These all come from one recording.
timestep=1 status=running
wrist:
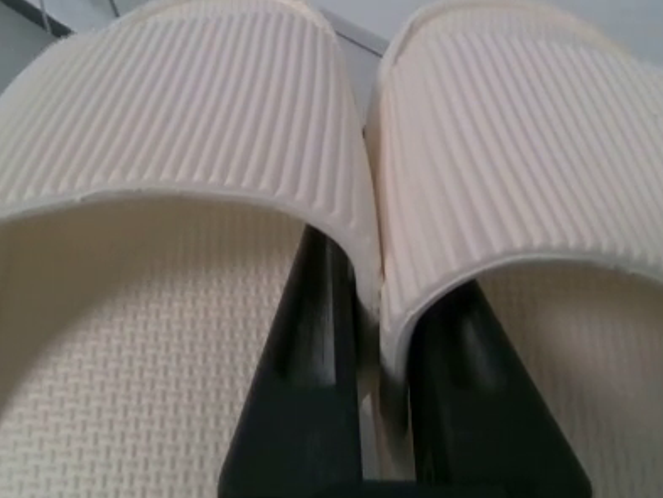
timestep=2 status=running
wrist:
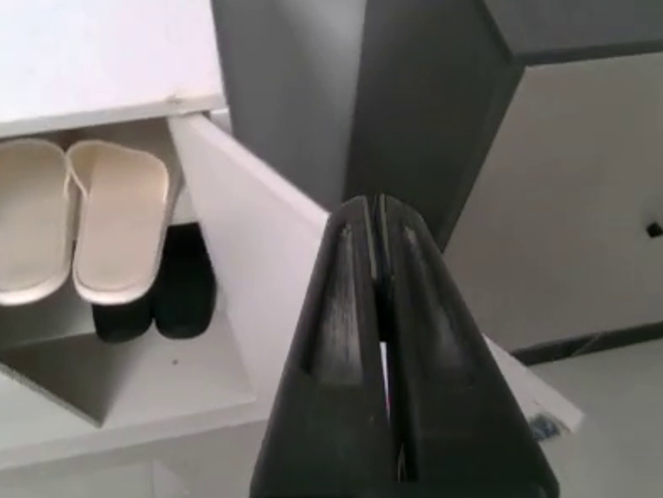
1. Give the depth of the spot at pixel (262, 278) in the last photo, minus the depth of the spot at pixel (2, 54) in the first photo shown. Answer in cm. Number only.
-102.4
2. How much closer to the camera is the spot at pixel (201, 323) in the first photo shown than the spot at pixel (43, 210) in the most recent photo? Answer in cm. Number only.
38.7
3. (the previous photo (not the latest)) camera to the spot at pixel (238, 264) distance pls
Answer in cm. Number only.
14.3
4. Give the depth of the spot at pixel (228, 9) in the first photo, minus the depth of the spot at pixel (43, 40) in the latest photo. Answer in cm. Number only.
-17.3
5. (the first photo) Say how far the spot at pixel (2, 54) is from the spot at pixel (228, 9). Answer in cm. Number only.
159.5
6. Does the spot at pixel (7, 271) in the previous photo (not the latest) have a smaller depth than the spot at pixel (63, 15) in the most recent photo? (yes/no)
Yes.
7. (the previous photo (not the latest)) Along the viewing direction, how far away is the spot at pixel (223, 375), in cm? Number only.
13.0
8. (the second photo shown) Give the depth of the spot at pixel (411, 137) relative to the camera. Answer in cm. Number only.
56.7
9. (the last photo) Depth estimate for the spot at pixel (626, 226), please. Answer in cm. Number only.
60.3
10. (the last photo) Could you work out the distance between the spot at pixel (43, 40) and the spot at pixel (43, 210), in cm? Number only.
23.2
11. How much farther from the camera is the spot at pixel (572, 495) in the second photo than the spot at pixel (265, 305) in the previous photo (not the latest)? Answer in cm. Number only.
89.9
